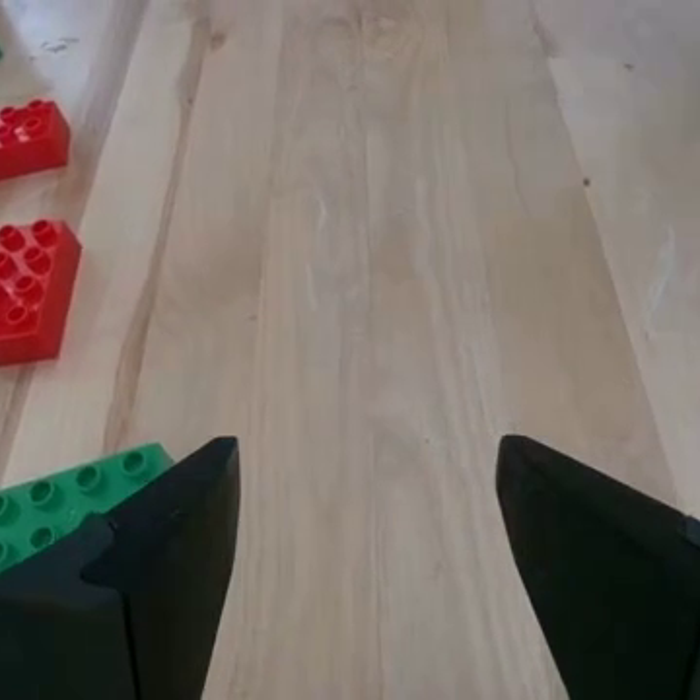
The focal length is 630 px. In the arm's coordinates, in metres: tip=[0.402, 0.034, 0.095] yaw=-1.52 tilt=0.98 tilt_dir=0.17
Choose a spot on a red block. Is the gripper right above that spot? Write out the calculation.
Red block: pixel (16, 329)
Going straight down, the gripper lands at: (397, 603)
Gap right in the picture ≈ -0.141 m
Gap up in the picture ≈ 0.103 m
Picture right, in the arm's axes = (cos(yaw), sin(yaw)) = (cos(-1.52), sin(-1.52)) = (0.051, -0.999)
Picture up, in the arm's axes = (-sin(yaw), cos(yaw)) = (0.999, 0.051)
Move = gap right · picture right + gap up · picture up = -0.141 · (0.051, -0.999) + 0.103 · (0.999, 0.051) = (0.096, 0.146) m
Goal = tip + move = (0.402, 0.034) + (0.096, 0.146) = (0.498, 0.180) m
Distance to move = √(0.096² + 0.146²) = 0.175 m
Lined up (within 0.02 m)? 0.175 ≥ 0.02, so no
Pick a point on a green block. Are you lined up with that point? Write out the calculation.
Green block: pixel (34, 512)
Going straight down, the gripper lands at: (397, 603)
Gap right in the picture ≈ -0.114 m
Gap up in the picture ≈ 0.027 m
Picture right, in the arm's axes = (cos(yaw), sin(yaw)) = (cos(-1.52), sin(-1.52)) = (0.051, -0.999)
Picture up, in the arm's axes = (-sin(yaw), cos(yaw)) = (0.999, 0.051)
Move = gap right · picture right + gap up · picture up = -0.114 · (0.051, -0.999) + 0.027 · (0.999, 0.051) = (0.021, 0.115) m
Goal = tip + move = (0.402, 0.034) + (0.021, 0.115) = (0.423, 0.149) m
Distance to move = √(0.021² + 0.115²) = 0.117 m
Lined up (within 0.02 m)? 0.117 ≥ 0.02, so no
